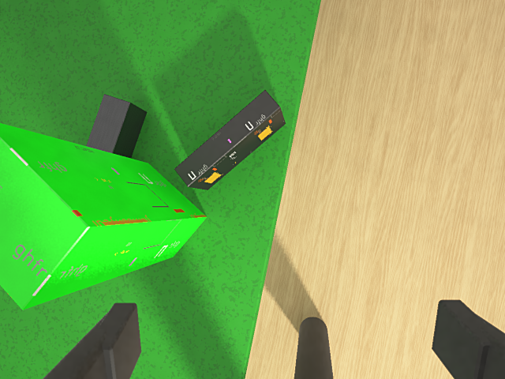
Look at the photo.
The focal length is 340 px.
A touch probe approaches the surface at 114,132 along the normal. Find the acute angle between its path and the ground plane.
89 degrees.
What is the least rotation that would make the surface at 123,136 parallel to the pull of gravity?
0 degrees.
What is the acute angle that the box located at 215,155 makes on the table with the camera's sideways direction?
39 degrees.
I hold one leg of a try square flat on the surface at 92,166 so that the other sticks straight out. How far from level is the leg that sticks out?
0 degrees.
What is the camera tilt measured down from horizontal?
79 degrees.
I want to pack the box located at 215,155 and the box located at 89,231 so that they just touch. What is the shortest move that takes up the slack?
0.026 m.
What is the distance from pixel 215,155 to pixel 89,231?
0.176 m.
